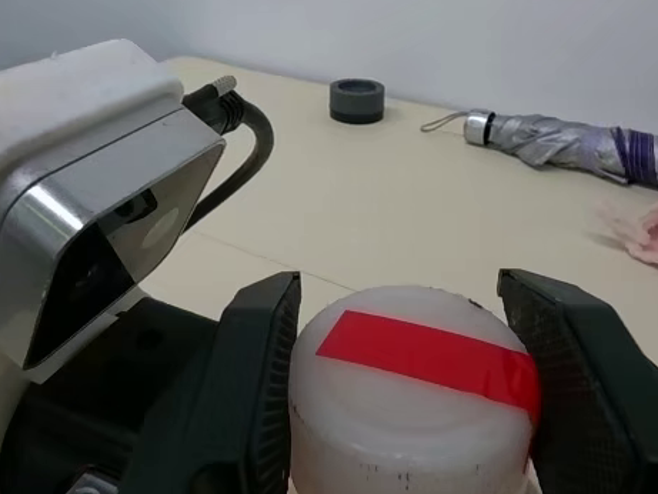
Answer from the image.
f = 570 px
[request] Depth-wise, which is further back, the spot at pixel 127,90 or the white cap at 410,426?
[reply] The spot at pixel 127,90.
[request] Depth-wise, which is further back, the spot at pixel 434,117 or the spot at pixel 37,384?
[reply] The spot at pixel 434,117.
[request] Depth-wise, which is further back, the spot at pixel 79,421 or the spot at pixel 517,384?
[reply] The spot at pixel 79,421.
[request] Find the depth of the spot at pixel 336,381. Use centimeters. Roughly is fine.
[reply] Roughly 8 cm.
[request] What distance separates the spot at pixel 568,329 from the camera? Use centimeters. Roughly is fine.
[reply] Roughly 7 cm.
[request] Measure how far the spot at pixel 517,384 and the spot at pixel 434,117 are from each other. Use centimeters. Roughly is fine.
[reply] Roughly 61 cm.
